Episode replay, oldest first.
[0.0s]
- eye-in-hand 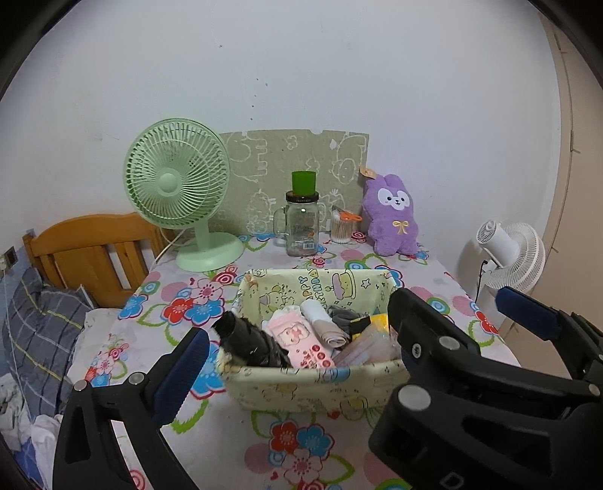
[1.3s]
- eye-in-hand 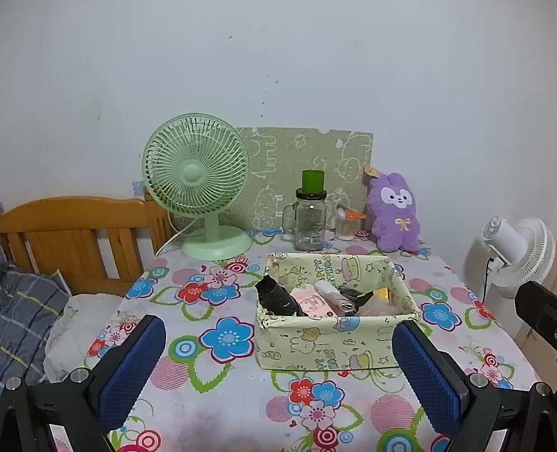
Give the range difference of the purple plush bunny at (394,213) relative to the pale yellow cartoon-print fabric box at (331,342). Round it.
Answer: 35 centimeters
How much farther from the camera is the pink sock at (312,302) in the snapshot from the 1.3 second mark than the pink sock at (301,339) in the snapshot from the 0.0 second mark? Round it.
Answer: 12 centimeters
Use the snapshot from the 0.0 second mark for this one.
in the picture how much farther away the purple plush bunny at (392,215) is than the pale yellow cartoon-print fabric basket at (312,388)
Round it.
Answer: 33 centimeters
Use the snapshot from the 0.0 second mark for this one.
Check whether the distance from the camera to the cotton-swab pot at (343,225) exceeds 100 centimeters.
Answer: no
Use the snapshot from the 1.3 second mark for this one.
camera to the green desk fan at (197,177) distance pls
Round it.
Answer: 49 centimeters
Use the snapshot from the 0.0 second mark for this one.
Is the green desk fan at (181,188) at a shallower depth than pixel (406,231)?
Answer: yes
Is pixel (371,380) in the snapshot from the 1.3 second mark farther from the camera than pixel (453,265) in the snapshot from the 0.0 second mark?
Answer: no
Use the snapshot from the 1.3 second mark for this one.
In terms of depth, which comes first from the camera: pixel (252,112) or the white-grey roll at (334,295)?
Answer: the white-grey roll at (334,295)
